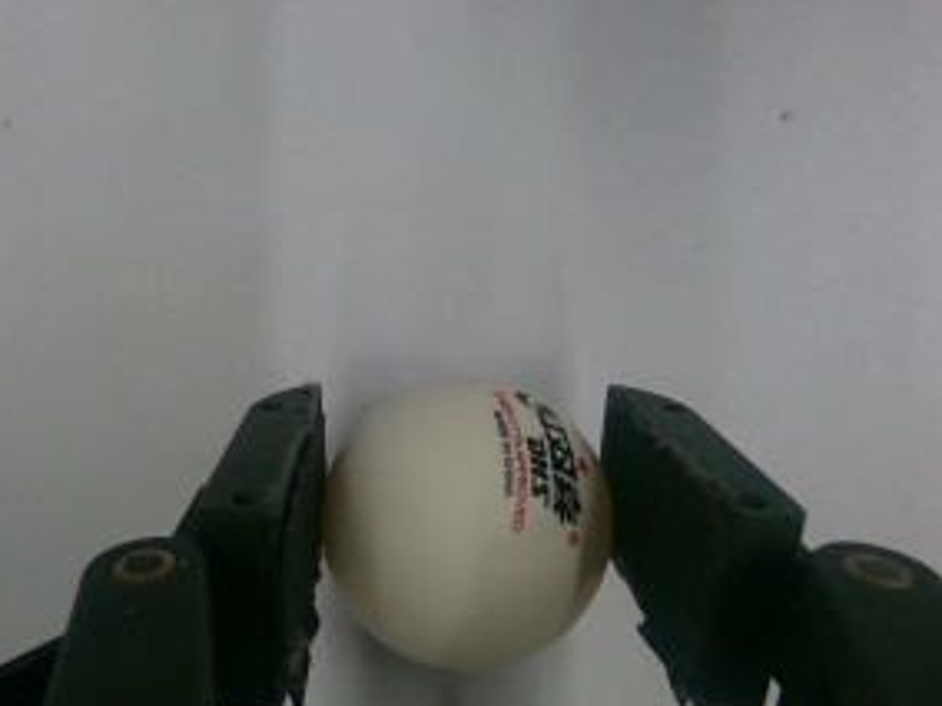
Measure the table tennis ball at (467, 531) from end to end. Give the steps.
Actual size: about 3.3 cm
Edge pixels: (467, 382), (467, 667)
Size in the image = 667 - 382 = 285 px
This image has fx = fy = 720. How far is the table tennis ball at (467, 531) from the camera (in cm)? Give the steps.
Depth = focal length * actual size / size in the image = 720 * 3.3 / 285 = 8.3 cm
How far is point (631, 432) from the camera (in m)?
0.087
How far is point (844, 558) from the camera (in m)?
0.066
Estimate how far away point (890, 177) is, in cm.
12.7
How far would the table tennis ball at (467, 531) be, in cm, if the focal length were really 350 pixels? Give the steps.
Depth = focal length * actual size / size in the image = 350 * 3.3 / 285 = 4.1 cm
